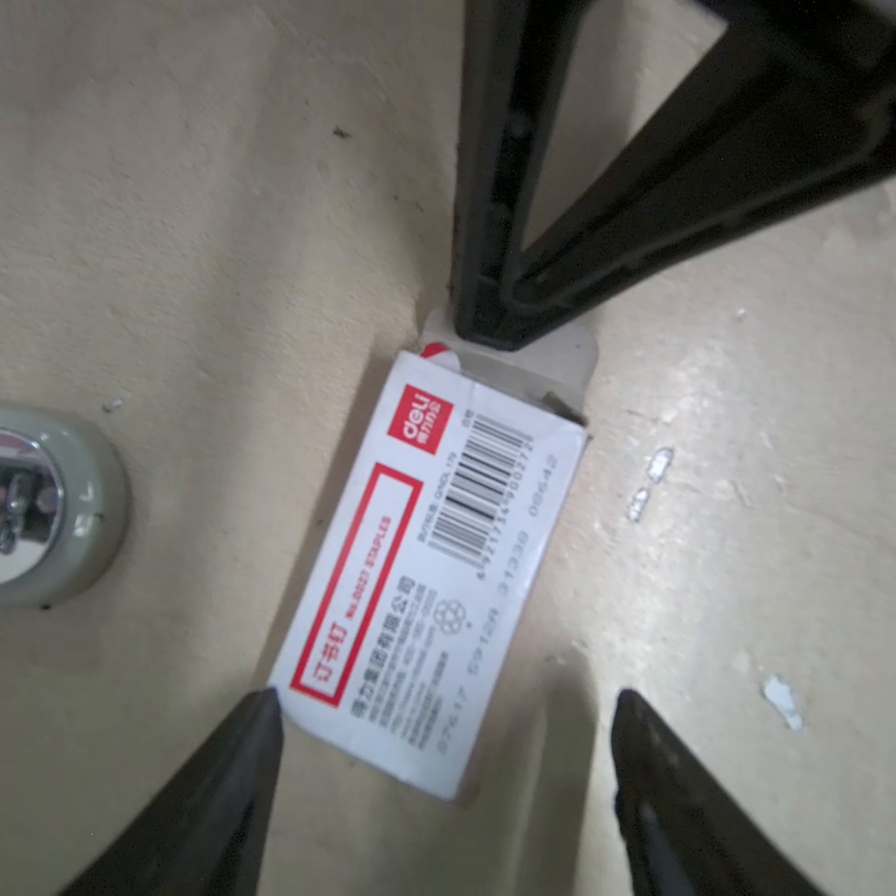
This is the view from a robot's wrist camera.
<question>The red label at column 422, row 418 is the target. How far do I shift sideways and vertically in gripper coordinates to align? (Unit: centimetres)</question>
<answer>0.3 to the left; 4.6 up</answer>
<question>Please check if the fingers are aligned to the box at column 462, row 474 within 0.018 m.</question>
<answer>No</answer>
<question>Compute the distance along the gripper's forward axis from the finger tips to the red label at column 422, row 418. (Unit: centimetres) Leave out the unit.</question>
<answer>2.7</answer>
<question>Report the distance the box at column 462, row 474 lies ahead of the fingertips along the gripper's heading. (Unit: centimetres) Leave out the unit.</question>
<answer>2.2</answer>
